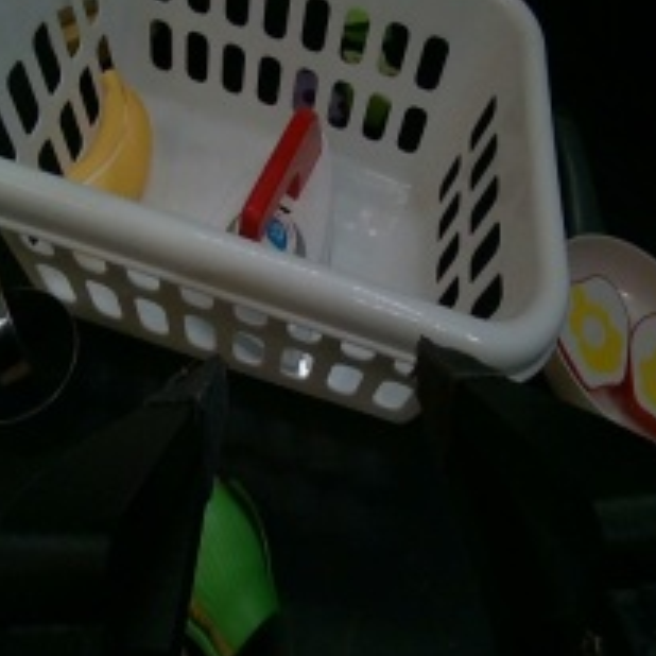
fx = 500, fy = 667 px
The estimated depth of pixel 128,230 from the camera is 193 millimeters.
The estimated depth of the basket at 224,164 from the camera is 350 millimeters.
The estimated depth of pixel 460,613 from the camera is 265 millimeters.
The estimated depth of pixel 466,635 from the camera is 261 millimeters.
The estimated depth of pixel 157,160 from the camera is 342 millimeters.
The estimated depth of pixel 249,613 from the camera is 206 millimeters.
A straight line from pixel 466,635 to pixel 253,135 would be 277 millimeters long.
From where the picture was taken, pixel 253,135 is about 364 millimeters away.
